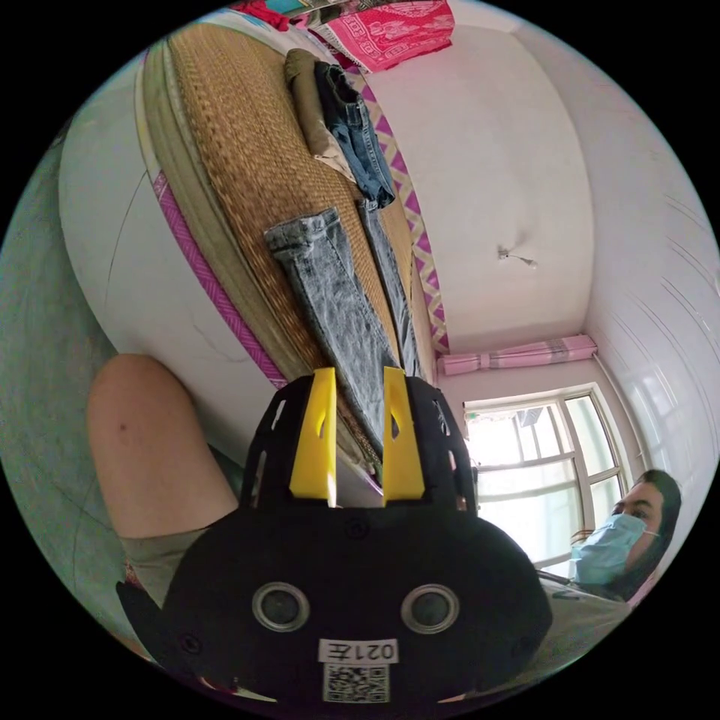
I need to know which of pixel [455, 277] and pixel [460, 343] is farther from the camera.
pixel [460, 343]
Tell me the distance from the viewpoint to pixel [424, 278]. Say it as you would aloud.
two hundred thirty-five centimetres
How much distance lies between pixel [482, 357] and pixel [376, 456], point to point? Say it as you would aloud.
two hundred seventy-seven centimetres
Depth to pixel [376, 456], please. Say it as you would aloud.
thirty-seven centimetres
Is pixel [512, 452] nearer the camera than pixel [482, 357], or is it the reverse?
pixel [512, 452]
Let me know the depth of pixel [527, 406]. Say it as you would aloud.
two hundred twenty-two centimetres
